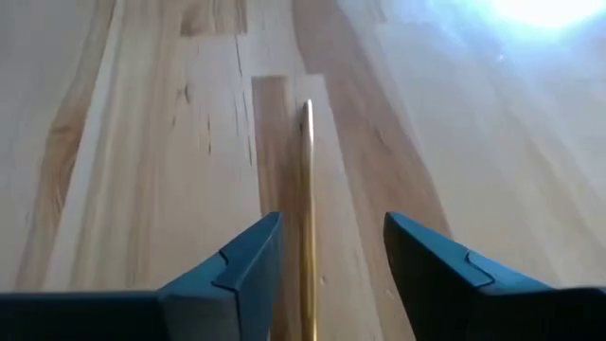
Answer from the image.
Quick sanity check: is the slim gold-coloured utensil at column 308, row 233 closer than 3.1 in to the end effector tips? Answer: Yes
